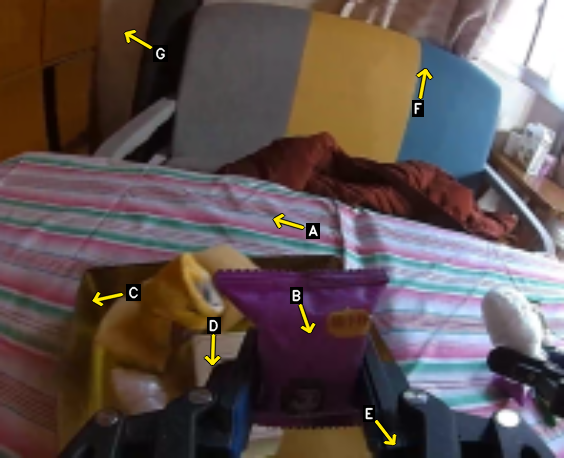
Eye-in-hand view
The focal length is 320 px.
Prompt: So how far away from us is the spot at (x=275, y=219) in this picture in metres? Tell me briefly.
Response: Around 0.467 metres.

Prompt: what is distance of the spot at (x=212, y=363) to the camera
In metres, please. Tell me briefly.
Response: Somewhere near 0.221 metres.

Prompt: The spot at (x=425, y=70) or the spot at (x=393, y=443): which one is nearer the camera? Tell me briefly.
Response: Closer: the spot at (x=393, y=443)

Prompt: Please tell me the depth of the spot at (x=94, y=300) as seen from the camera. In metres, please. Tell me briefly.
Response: Around 0.281 metres.

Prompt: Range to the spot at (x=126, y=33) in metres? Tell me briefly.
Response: 1.022 metres.

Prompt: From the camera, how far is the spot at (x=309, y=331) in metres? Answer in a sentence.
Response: Its depth is about 0.092 metres.

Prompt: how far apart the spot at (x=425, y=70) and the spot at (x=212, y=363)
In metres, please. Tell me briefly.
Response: Roughly 1.054 metres in a straight line.

